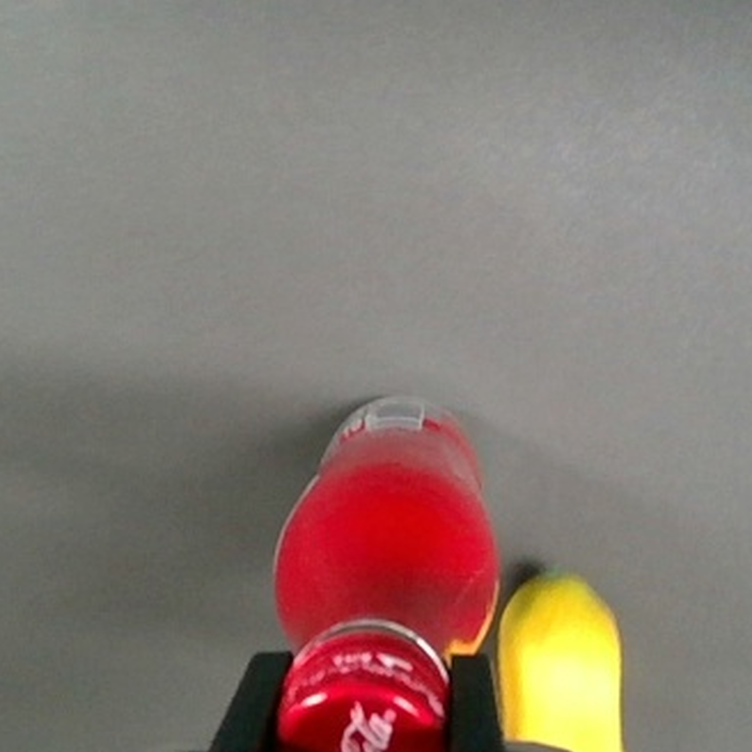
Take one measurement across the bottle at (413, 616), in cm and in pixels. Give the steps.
Physical size: about 4.5 cm
Edge pixels: (280, 616), (491, 616)
Apparent size = 491 - 280 = 211 px
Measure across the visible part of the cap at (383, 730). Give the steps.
Physical size: about 2.4 cm
Edge pixels: (279, 727), (446, 732)
Apparent size = sqrt((446 - 279)^2 + (732 - 727)^2) = 167 px
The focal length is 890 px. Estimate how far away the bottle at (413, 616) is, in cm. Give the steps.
Depth = focal length * physical size / apparent size = 890 * 4.5 / 211 = 19.0 cm
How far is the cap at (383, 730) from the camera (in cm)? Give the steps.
Depth = focal length * physical size / apparent size = 890 * 2.4 / 167 = 12.8 cm
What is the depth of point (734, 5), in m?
0.291
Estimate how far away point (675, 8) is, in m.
0.292
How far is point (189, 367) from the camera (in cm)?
31.1
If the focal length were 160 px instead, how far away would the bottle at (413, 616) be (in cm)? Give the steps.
Depth = focal length * physical size / apparent size = 160 * 4.5 / 211 = 3.4 cm
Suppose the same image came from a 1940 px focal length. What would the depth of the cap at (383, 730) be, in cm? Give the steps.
Depth = focal length * physical size / apparent size = 1940 * 2.4 / 167 = 27.9 cm
